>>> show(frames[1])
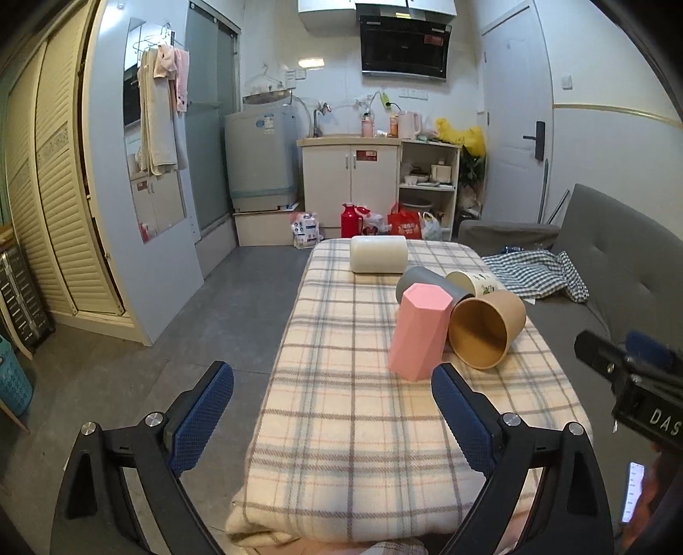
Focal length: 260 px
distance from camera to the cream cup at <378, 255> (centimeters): 46.0
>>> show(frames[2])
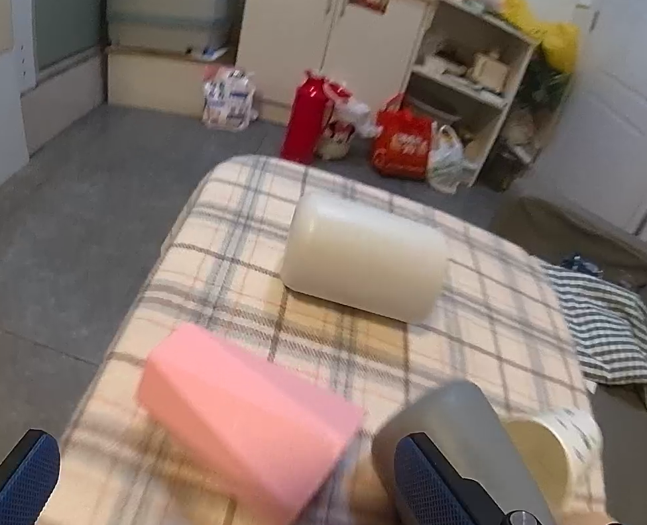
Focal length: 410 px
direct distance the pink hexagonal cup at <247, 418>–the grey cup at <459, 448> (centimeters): 9.8
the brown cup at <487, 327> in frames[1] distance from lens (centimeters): 33.5
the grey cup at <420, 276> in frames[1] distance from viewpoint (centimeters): 35.5
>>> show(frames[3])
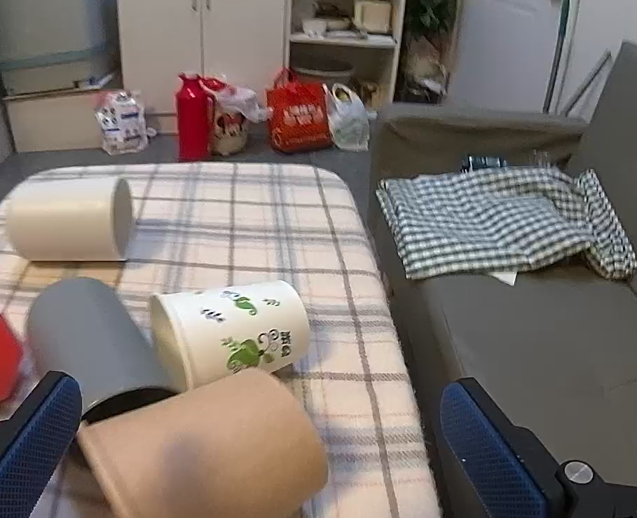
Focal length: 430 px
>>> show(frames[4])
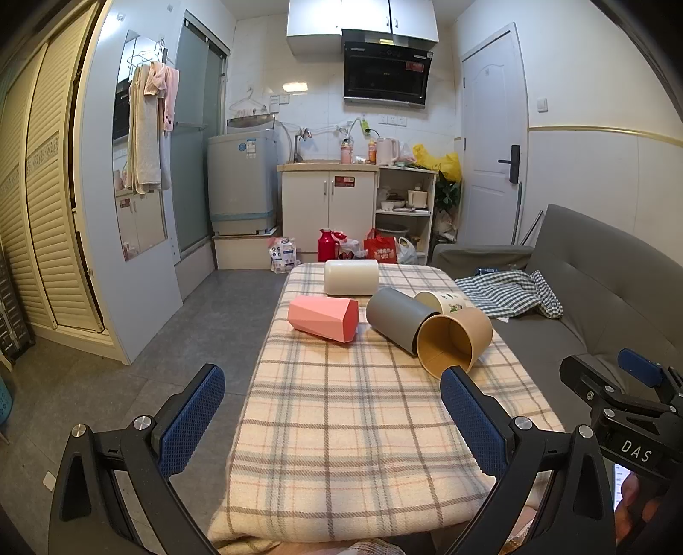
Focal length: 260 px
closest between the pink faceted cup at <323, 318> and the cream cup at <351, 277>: pink faceted cup
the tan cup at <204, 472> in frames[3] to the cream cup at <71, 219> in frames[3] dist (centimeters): 24.0
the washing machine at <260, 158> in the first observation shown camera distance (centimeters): 166.2
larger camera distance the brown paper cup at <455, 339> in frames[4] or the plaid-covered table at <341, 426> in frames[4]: brown paper cup
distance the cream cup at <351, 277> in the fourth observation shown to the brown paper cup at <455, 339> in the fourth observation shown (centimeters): 22.2
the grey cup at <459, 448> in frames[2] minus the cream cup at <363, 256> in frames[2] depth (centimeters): -8.8
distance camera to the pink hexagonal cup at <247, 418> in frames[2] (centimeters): 15.2
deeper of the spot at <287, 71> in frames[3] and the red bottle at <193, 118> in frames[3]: spot at <287, 71> in frames[3]
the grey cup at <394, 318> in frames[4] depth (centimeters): 36.3
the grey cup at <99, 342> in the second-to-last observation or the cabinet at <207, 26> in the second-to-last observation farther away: cabinet
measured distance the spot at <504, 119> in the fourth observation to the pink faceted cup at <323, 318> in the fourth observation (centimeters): 185.8
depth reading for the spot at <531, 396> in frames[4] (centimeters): 26.4
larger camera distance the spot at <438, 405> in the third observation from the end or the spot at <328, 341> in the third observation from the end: spot at <328, 341> in the third observation from the end
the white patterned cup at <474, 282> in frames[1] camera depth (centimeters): 33.8
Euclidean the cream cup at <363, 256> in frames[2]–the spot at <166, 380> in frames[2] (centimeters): 14.1
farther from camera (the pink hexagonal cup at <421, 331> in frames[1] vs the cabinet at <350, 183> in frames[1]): cabinet
